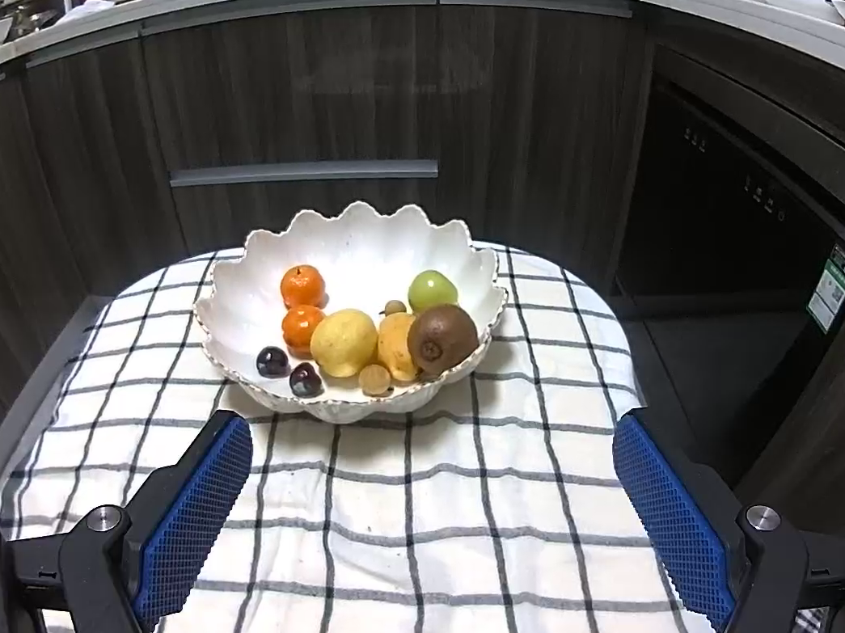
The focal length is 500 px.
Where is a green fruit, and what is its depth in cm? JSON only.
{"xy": [430, 289], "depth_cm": 46.7}
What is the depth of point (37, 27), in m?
0.979
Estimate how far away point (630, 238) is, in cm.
98.7
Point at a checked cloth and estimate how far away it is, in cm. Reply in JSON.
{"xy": [448, 584], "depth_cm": 28.0}
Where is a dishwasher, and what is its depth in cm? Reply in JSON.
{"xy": [754, 230], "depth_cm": 53.5}
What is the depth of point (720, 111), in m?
0.595
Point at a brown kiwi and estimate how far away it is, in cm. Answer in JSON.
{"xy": [444, 336], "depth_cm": 37.3}
